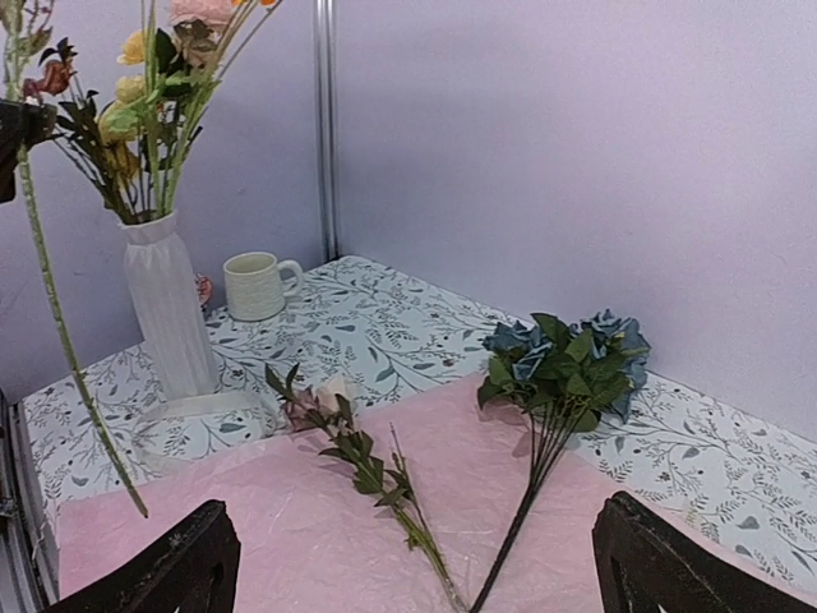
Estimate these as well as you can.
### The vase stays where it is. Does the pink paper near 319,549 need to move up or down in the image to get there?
Up.

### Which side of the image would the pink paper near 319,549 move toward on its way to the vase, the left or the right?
Left.

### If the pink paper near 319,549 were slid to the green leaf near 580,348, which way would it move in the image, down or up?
Up.

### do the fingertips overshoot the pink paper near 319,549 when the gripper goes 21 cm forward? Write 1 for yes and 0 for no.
1

